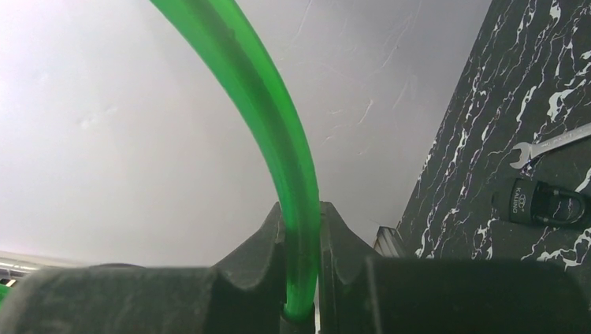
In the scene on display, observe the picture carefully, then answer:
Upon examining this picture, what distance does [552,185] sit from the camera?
1.284ft

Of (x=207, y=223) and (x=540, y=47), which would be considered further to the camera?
(x=207, y=223)

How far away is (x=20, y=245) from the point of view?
2.760 feet

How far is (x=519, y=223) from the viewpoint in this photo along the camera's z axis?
1.351 feet

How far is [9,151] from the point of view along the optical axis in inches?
29.65

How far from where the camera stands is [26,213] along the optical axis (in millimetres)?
810

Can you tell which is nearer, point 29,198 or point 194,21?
point 194,21

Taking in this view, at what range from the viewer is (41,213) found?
81.0 centimetres

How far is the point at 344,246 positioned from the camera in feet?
0.30

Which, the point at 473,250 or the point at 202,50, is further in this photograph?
the point at 473,250

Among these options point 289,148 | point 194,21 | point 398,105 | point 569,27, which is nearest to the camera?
point 194,21

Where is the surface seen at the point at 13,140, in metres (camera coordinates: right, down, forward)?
(-0.599, -0.056, 0.744)

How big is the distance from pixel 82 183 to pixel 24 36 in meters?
0.31

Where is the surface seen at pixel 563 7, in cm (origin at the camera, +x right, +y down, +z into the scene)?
(35.8, -21.3, 43.3)

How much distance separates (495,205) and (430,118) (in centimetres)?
33.6

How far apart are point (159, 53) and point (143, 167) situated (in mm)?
251

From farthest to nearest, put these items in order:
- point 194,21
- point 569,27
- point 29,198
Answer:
point 29,198, point 569,27, point 194,21

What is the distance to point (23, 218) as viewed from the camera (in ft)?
2.67

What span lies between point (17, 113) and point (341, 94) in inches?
26.45

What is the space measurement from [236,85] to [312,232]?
0.168 ft

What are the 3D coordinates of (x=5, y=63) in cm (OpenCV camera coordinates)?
(-56.6, -20.3, 68.5)

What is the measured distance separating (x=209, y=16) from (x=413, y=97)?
2.360 feet

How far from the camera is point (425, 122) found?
2.443 feet
